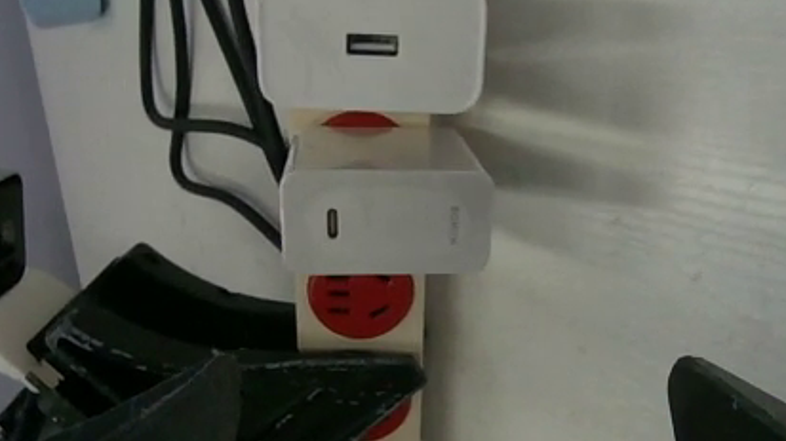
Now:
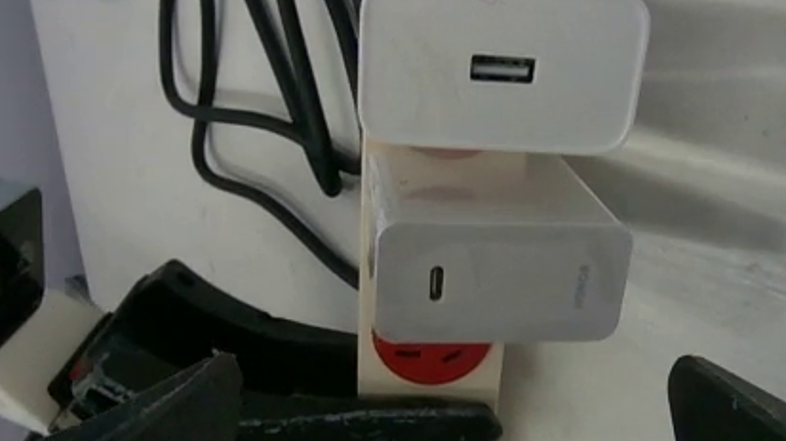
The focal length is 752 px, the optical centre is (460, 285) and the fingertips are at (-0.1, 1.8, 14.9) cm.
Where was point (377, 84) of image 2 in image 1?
[273, 60]
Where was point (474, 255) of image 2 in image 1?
[362, 199]
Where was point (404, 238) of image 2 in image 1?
[302, 185]
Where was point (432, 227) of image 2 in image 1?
[325, 174]
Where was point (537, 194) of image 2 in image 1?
[428, 157]
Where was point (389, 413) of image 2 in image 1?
[323, 362]
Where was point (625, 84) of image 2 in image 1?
[472, 54]
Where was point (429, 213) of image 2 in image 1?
[323, 167]
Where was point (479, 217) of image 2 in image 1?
[365, 167]
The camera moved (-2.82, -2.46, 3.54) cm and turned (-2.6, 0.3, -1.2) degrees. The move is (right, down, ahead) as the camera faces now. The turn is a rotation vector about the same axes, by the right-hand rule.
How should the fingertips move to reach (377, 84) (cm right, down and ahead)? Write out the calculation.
In image 1: (273, 60)
Lens distortion: small
Corrected for the turn = (273, 60) rotated by (2.6, -0.3, 1.2) degrees = (271, 18)
Disparity in x = 271 - 377 = -106 px
Pixels from centre = 271 - 460 = -189 px
Depth = (focal length * move right - pixels from centre * move ahead) / disparity = (752 * (-2.82) - (-189) * 3.54) / (-106) = (-2120.64 - (-669.06)) / (-106) = -1451.58 / (-106) = 13.7 cm
Right of the camera = (x - centre x) * depth / focal length = (377 - 460) * 13.7 / 752 = -1.5 cm
Down from the camera = (y - centre y) * depth / focal length = (84 - 285) * 13.7 / 752 = -3.7 cm
From the fingertips = (right, down, depth) - fingertips = (-1.5, -3.7, 13.7) - (-0.1, 1.8, 14.9) = (-1.4, -5.5, -1.2) cm
Between the fingers? no
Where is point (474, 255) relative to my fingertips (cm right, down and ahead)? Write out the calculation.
In image 1: (362, 199)
Lens distortion: small
Corrected for the turn = (362, 199) rotated by (2.6, -0.3, 1.2) degrees = (360, 162)
Disparity in x = 360 - 474 = -114 px
Pixels from centre = 360 - 460 = -100 px
Depth = (focal length * move right - pixels from centre * move ahead) / disparity = (752 * (-2.82) - (-100) * 3.54) / (-114) = (-2120.64 - (-354)) / (-114) = -1766.64 / (-114) = 15.5 cm
Right of the camera = (x - centre x) * depth / focal length = (474 - 460) * 15.5 / 752 = 0.3 cm
Down from the camera = (y - centre y) * depth / focal length = (255 - 285) * 15.5 / 752 = -0.6 cm
From the fingertips = (right, down, depth) - fingertips = (0.3, -0.6, 15.5) - (-0.1, 1.8, 14.9) = (0.4, -2.4, 0.6) cm
Between the fingers? no
